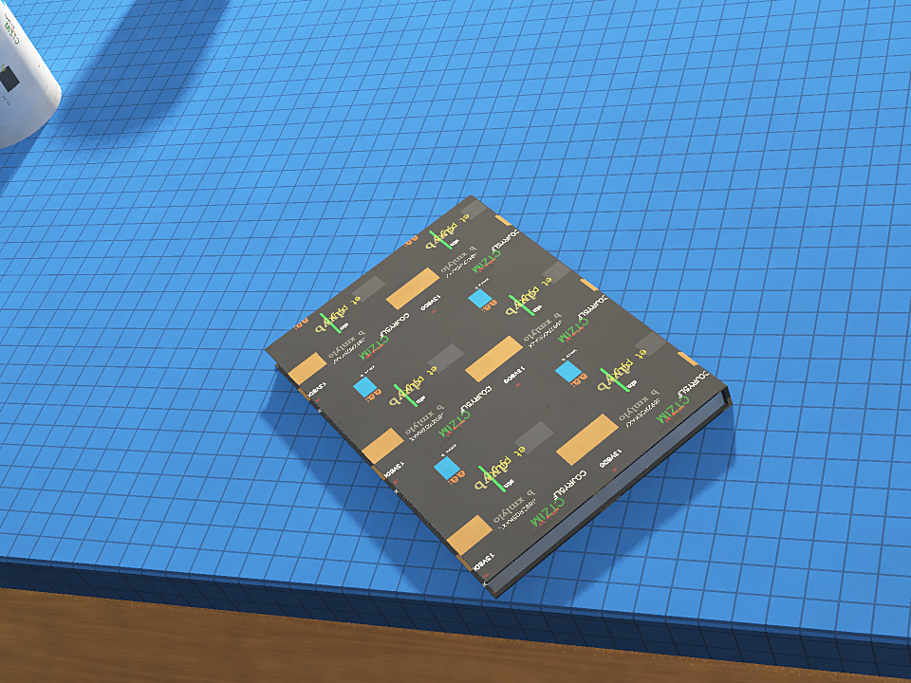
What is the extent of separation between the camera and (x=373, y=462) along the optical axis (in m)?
0.635

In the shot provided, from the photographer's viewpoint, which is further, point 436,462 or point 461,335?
point 461,335

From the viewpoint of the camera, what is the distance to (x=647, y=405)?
1.996 ft

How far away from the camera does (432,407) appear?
0.645 meters

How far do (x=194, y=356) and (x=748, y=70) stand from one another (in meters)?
0.310

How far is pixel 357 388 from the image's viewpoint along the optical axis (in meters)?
0.666

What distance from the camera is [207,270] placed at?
0.774 m

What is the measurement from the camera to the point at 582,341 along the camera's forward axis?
0.642m

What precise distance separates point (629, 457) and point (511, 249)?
141mm

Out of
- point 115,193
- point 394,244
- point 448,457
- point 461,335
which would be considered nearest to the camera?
point 448,457

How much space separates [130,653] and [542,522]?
3.391 feet

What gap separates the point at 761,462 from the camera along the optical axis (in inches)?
23.18

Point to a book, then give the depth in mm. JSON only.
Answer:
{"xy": [495, 389], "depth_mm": 640}

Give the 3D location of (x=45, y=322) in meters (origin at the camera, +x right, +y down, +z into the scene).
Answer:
(-0.218, -0.010, 0.789)

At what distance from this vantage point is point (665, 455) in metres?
0.604

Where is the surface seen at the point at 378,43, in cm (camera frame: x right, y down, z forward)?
(-4.5, -17.3, 85.9)

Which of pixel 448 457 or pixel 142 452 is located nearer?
pixel 448 457

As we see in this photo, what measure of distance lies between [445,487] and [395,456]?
0.102 ft
